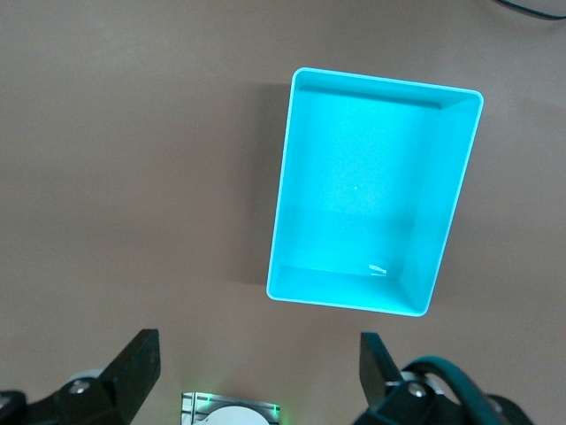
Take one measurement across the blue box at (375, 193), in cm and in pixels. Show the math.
Real size ≈ 26.1 cm
Opposite edges: (280, 182), (456, 204)
Apparent size = √((456 − 280)² + (204 − 182)²) = 177 px
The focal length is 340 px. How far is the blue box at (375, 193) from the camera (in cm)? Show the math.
Depth = focal length × real size ÷ apparent size = 340 × 26.1 ÷ 177 = 50.1 cm
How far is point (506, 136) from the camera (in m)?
0.532
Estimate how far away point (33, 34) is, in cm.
50.7
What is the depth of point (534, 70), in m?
0.505
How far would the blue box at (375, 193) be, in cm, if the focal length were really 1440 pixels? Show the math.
Depth = focal length × real size ÷ apparent size = 1440 × 26.1 ÷ 177 = 212.3 cm
